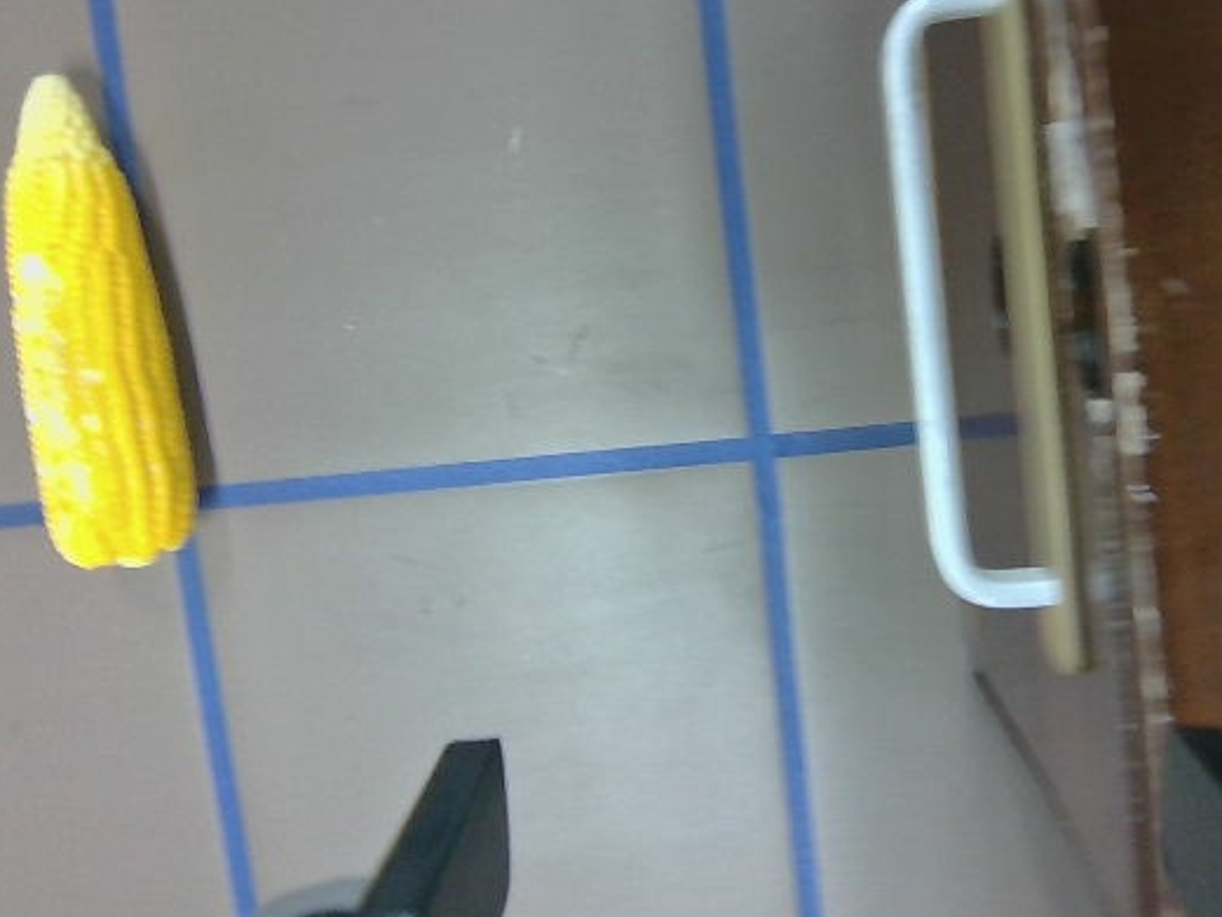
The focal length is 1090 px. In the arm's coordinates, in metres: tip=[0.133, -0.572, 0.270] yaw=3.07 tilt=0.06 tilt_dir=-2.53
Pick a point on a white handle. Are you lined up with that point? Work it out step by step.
White handle: pixel (1014, 587)
Where the gripper would land: (746, 459)
Gap right in the image ≈ 0.074 m
Gap up in the image ≈ -0.021 m
Image right, in the arm's axes = (cos(yaw), sin(yaw)) = (cos(3.07), sin(3.07)) = (-0.997, 0.072)
Image up, in the arm's axes = (-sin(yaw), cos(yaw)) = (-0.072, -0.997)
Move = gap right * image right + gap up * image up = 0.074 * (-0.997, 0.072) + (-0.021) * (-0.072, -0.997) = (-0.072, 0.026) m
Goal = tip + move = (0.133, -0.572) + (-0.072, 0.026) = (0.061, -0.546) m
Distance to move = sqrt((-0.072)^2 + 0.026^2) = 0.077 m
Lined up (within 0.02 m)? 0.077 >= 0.02, so no
